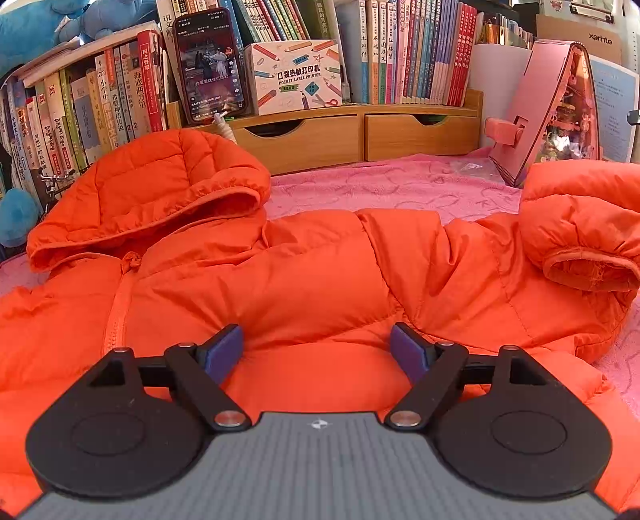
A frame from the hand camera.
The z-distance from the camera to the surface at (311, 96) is 33.3 cm.
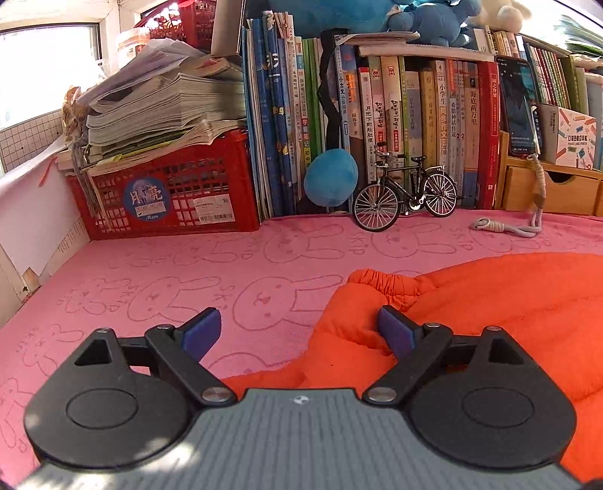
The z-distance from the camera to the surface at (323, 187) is 33.6 cm.
